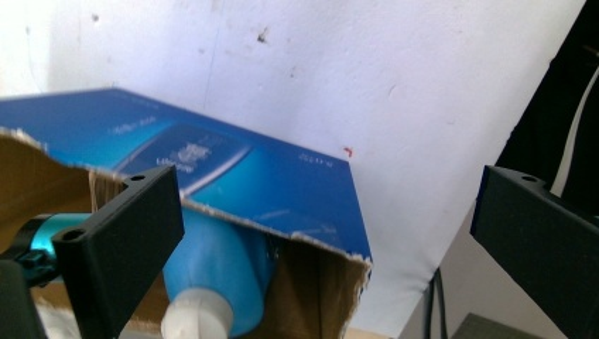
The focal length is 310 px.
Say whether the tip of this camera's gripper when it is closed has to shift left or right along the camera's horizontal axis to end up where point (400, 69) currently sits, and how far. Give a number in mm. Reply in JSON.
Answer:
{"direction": "right", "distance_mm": 83}

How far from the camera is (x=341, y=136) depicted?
0.31 m

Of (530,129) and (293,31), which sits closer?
(293,31)

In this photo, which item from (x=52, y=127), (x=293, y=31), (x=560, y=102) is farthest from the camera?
(x=560, y=102)

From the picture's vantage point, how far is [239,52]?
0.28 metres

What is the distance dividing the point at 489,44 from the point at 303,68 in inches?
6.61

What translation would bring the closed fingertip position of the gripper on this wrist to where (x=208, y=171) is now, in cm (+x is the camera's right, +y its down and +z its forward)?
(-6.7, -0.6, 8.0)

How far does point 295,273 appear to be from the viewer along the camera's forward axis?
278mm

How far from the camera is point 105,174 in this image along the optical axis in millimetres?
157

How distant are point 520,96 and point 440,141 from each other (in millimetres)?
82

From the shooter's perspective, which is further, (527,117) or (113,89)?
(527,117)

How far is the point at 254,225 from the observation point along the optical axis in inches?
6.21

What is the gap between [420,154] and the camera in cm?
30.9

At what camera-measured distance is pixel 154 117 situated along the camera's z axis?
25.1 cm

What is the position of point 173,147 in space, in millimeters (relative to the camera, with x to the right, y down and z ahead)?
(-86, -15, 208)

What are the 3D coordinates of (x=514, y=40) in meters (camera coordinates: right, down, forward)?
(0.191, -0.115, 0.270)

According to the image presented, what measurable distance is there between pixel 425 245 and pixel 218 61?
29.4 centimetres

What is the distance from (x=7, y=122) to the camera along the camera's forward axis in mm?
167

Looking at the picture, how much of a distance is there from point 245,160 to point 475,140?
228 mm

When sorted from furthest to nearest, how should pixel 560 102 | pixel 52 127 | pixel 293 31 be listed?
pixel 560 102, pixel 293 31, pixel 52 127

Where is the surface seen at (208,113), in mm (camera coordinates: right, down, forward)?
(-91, -56, 305)

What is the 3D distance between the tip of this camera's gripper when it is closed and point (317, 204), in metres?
0.09

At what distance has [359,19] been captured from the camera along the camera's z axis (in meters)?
0.27

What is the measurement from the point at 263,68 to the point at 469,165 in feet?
0.75

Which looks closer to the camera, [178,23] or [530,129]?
[178,23]

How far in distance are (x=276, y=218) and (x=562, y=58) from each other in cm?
30.9

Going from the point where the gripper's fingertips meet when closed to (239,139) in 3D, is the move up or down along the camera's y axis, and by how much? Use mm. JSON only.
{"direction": "up", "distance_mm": 34}
